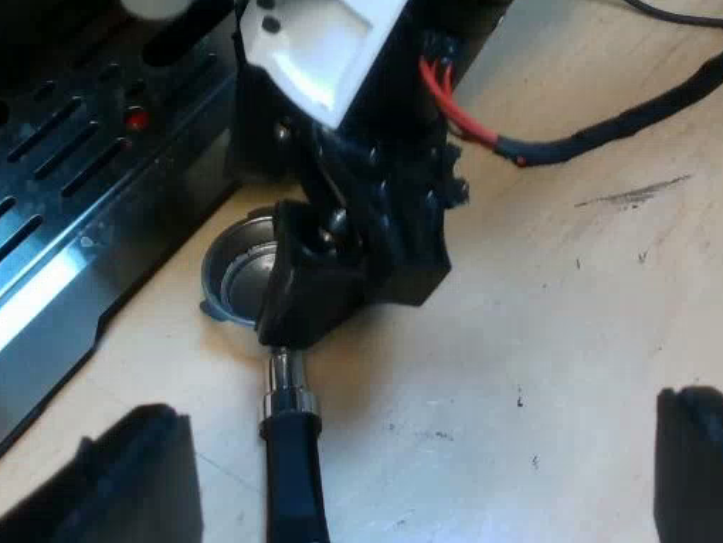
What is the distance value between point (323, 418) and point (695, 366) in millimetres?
171

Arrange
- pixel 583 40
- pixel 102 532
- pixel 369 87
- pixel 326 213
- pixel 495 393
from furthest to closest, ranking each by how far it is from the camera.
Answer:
pixel 583 40
pixel 495 393
pixel 326 213
pixel 369 87
pixel 102 532

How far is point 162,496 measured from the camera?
106 mm

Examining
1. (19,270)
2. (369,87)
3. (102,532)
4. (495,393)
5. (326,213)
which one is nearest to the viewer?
(102,532)

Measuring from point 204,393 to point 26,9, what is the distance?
20.3 centimetres

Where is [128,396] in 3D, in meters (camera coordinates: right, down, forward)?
(-0.102, 0.055, 0.384)

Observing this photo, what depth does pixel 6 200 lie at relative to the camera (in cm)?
36.8

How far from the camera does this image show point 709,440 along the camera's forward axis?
0.324ft

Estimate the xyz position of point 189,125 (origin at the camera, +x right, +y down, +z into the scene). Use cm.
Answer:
(-7.6, -6.5, 38.8)

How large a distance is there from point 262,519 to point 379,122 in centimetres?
18.2

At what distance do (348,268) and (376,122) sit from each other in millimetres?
48

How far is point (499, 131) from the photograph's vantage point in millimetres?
456

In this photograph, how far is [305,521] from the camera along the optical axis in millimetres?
334

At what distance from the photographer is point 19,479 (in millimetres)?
366

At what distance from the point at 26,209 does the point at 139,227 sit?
0.04 m

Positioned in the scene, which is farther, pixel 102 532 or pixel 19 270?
pixel 19 270

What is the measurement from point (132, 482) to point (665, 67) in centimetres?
45.1

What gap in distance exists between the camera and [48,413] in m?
0.38

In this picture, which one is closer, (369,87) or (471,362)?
(369,87)

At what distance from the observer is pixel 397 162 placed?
0.26 m

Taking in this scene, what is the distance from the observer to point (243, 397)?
15.10 inches

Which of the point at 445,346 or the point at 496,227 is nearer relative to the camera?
the point at 445,346

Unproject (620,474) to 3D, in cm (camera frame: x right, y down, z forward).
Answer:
(11.1, 8.7, 36.5)
